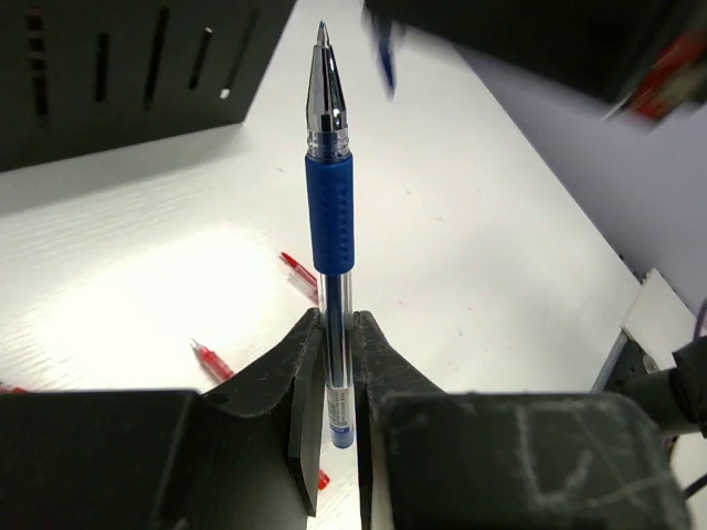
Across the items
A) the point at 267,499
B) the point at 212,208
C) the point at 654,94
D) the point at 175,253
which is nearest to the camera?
the point at 267,499

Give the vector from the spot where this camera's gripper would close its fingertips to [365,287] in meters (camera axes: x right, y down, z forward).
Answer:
(0.013, -0.003, 0.211)

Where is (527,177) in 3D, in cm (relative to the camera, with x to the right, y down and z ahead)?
(23.5, -12.9, 59.3)

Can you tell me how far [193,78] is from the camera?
11.39 inches

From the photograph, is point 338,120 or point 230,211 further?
point 230,211

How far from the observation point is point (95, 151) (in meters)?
0.29

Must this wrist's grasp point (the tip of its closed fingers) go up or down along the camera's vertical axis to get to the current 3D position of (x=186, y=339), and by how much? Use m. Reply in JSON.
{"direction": "down", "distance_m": 0.027}

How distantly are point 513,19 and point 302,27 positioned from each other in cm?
42.7

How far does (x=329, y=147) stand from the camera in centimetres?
8.9

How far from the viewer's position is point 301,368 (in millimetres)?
93

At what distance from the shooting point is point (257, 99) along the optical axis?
39.5 centimetres

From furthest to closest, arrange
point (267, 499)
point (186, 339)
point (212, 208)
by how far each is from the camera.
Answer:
1. point (212, 208)
2. point (186, 339)
3. point (267, 499)

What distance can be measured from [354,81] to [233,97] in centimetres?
19.6

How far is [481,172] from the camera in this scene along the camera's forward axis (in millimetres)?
535

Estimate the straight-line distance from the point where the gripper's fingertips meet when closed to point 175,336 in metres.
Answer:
0.16

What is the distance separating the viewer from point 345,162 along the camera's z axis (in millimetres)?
92

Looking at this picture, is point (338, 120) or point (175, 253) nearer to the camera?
point (338, 120)

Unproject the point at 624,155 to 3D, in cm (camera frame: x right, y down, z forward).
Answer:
(39.1, -16.9, 62.5)

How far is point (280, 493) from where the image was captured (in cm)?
6.8

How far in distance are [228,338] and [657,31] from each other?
260 millimetres

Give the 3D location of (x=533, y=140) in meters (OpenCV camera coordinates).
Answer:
(0.286, -0.212, 0.699)

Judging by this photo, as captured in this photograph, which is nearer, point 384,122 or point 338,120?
point 338,120

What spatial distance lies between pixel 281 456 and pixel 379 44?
0.435 ft

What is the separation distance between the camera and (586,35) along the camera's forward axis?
11.6 cm

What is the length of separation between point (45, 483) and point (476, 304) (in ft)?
1.36

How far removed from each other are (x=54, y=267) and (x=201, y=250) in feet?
0.28

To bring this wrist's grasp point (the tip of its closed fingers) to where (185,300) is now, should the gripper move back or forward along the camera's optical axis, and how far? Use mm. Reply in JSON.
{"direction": "forward", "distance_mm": 131}
